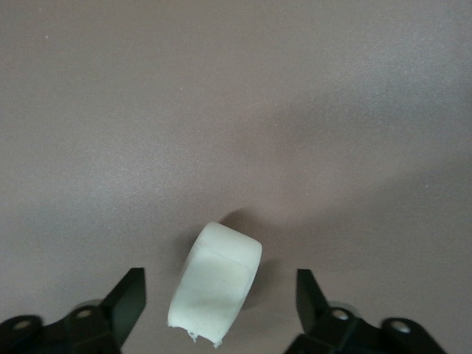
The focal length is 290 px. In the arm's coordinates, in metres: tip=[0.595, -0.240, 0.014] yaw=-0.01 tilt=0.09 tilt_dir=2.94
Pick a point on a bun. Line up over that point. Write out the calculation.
Bun: at (217, 290)
Where the gripper would land: (220, 288)
Offset right in the picture ≈ 0.001 m
Offset up in the picture ≈ 0.007 m
Picture right, in the arm's axes = (cos(yaw), sin(yaw)) = (cos(-0.01), sin(-0.01)) = (1.000, -0.010)
Picture up, in the arm's axes = (-sin(yaw), cos(yaw)) = (0.010, 1.000)
Move = offset right * picture right + offset up * picture up = 0.001 * (1.000, -0.010) + 0.007 * (0.010, 1.000) = (0.001, 0.007) m
New position = tip + move = (0.595, -0.240) + (0.001, 0.007) = (0.596, -0.233) m
Length of the move = sqrt(0.001^2 + 0.007^2) = 0.007 m
Already lined up (within 0.02 m)? 0.007 < 0.02, so yes
